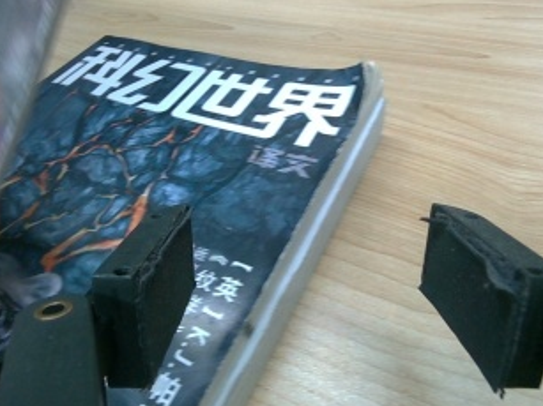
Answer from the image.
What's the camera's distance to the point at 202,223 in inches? ~6 inches
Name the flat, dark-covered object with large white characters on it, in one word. Magazine
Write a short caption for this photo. Gripper reaching toward a Chinese science fiction magazine
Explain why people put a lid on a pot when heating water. A lid keeps the heat in, so the water boils sooner.
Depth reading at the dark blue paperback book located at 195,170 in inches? ~6 inches
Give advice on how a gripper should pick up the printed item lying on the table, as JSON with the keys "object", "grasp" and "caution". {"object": "paperback magazine", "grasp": "close the jaws across the spine or a closed edge", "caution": "keep the pages together and avoid bending the cover"}
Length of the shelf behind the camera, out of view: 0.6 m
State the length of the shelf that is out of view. The shelf is 0.6 m long.
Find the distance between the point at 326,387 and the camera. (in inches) ~5 inches
